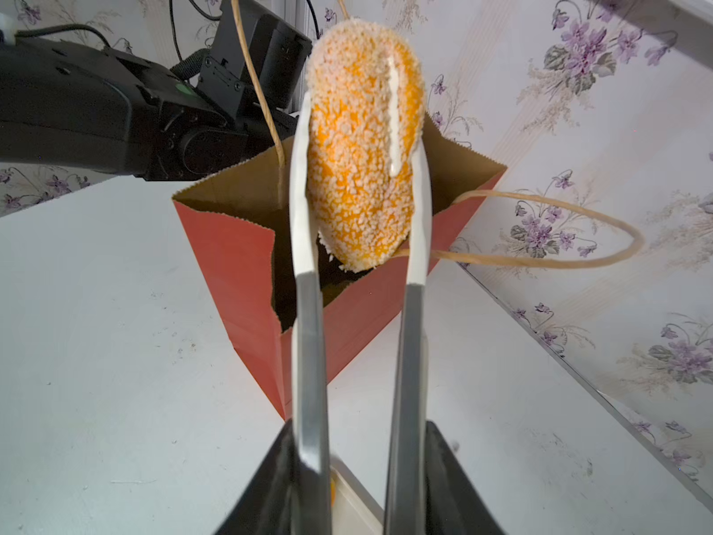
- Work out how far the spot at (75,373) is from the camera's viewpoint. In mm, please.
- approximately 332 mm
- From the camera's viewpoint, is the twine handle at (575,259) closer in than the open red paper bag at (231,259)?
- no
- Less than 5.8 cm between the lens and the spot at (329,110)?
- no
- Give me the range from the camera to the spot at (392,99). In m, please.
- approximately 0.116 m
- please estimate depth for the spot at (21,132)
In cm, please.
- approximately 14.2 cm
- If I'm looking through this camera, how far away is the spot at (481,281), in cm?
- approximately 56.4 cm
